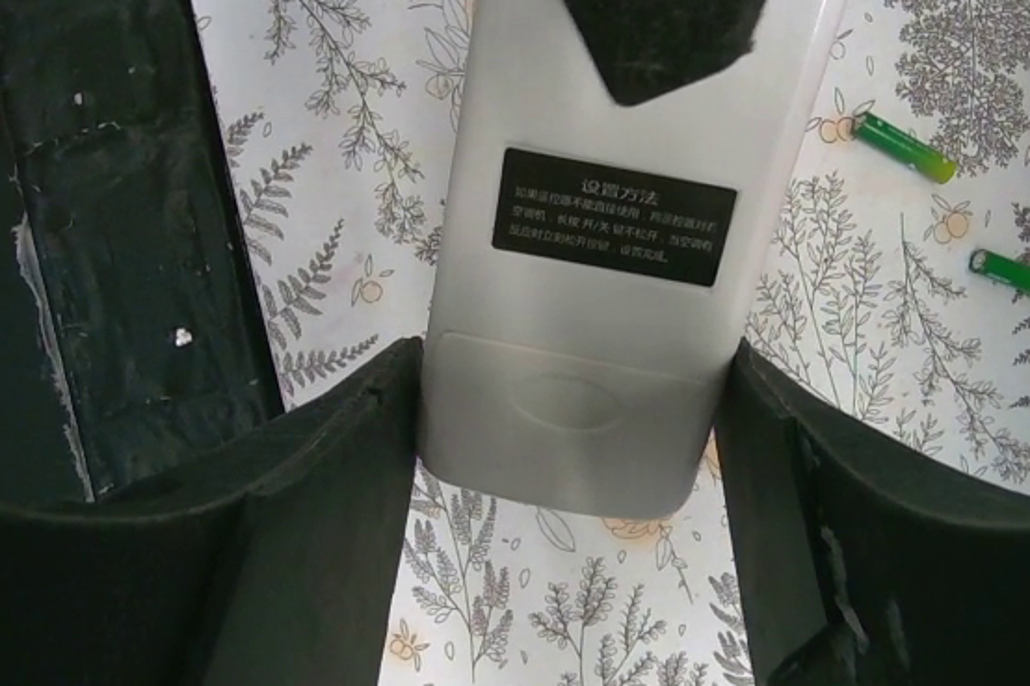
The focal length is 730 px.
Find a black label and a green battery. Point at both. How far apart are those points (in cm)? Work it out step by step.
Black label: pixel (610, 218), depth: about 11.7 cm
Green battery: pixel (924, 158), depth: about 28.4 cm
Offset in the image plane: about 13.5 cm
Depth offset = 28.4 - 11.7 = 16.7 cm
Total distance = sqrt(offset in the image plane^2 + depth offset^2) = sqrt(13.5^2 + 16.7^2) = 21.5 cm
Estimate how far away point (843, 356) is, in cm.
28.7
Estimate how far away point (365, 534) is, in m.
0.11
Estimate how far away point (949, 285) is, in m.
0.29
